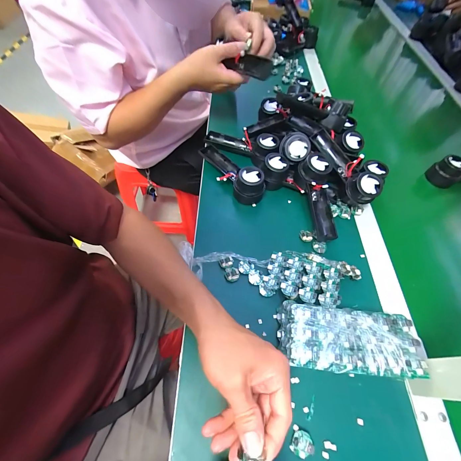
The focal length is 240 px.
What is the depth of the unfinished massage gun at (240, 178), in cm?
47.3
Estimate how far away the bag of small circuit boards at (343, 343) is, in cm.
31.6
